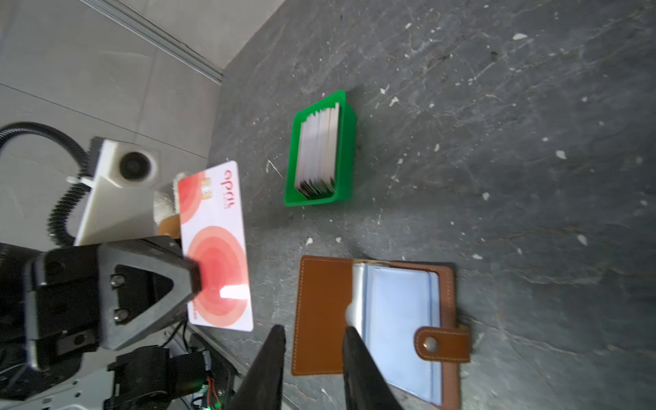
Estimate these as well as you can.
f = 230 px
What lateral offset do the fingertips have to make up to be aligned with the card at 219,255 (millimetres)?
left 51mm
Advance the TCP 90mm along its approach direction: would it remain short of the card at 219,255?
no
Please estimate how far the green tray at 350,148 lies ahead of the gripper tips along its pointing axis. Measure in millimetres.
221mm
The green tray at 350,148: left or right of the hand?
right
